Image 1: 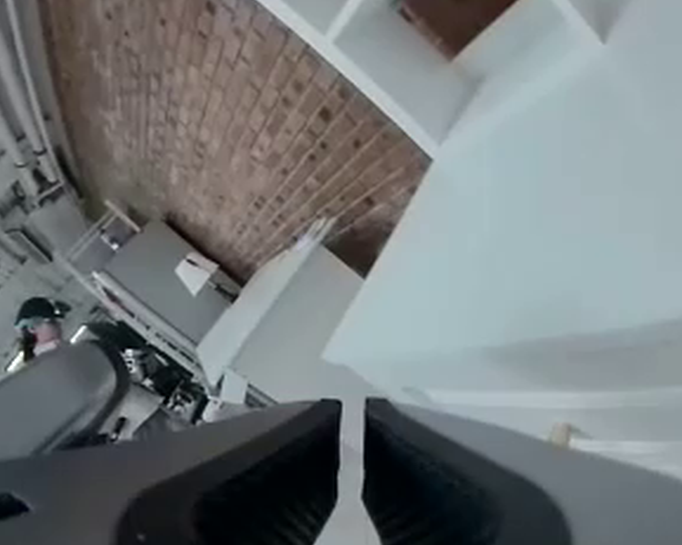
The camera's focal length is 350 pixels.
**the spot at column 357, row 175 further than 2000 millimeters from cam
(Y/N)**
N

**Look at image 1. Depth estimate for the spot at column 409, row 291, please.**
About 334 millimeters from the camera.

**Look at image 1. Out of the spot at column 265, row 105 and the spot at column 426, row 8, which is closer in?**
the spot at column 426, row 8

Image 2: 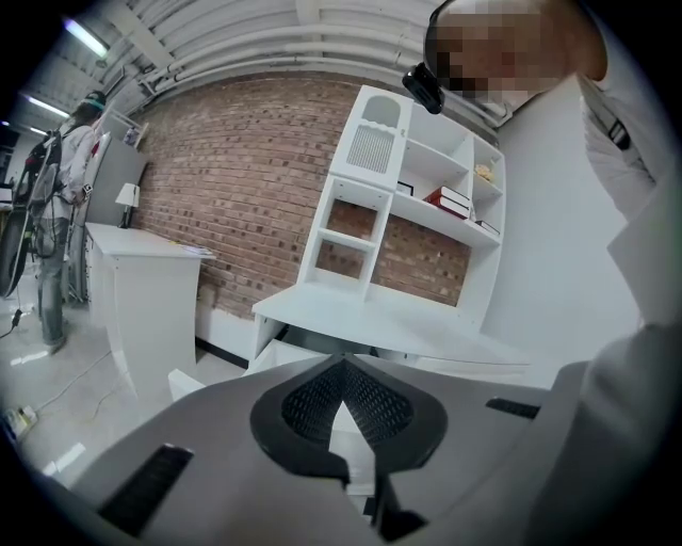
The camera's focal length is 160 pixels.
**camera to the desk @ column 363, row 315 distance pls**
The camera is 486 millimeters from the desk @ column 363, row 315.

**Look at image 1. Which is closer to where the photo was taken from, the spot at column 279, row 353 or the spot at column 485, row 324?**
The spot at column 485, row 324 is the nearer one.

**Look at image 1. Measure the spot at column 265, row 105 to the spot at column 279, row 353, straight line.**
I'd say 770 millimeters.

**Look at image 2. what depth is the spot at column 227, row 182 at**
That's 917 millimeters.

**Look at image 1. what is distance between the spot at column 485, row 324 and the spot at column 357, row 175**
Roughly 973 millimeters.

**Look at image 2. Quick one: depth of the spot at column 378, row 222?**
I'd estimate 765 millimeters.

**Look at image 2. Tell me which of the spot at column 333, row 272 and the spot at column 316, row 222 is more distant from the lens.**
That's the spot at column 333, row 272.

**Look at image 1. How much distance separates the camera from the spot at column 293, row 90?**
That's 960 millimeters.

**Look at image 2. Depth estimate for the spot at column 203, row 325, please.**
Approximately 979 millimeters.

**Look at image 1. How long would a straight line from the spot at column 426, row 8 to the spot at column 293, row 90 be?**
My estimate is 477 millimeters.

